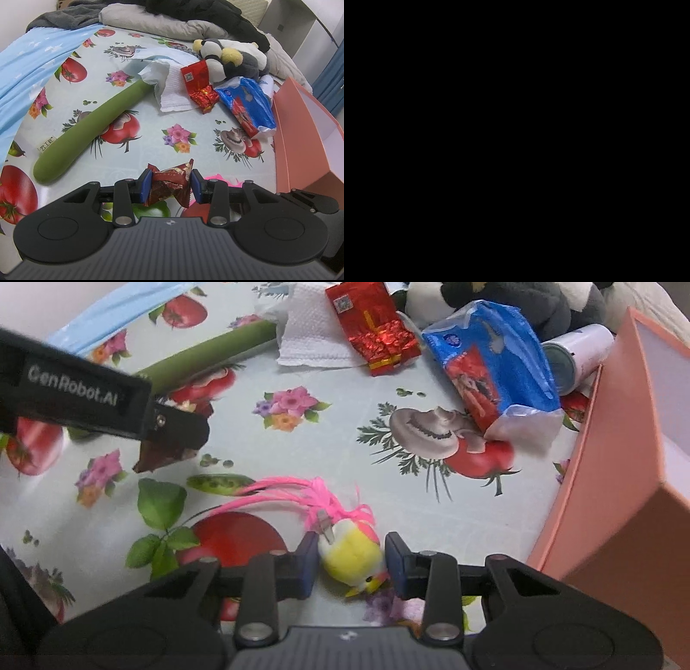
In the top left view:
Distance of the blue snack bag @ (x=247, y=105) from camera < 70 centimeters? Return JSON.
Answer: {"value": true}
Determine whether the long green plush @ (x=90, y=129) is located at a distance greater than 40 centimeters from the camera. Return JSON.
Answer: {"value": false}
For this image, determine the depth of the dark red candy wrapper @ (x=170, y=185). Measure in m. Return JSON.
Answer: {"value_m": 0.135}
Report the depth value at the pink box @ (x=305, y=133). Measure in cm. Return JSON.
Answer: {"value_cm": 22.3}
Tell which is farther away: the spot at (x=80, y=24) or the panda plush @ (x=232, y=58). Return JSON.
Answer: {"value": "spot at (x=80, y=24)"}
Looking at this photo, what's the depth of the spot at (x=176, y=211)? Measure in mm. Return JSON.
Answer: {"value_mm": 182}
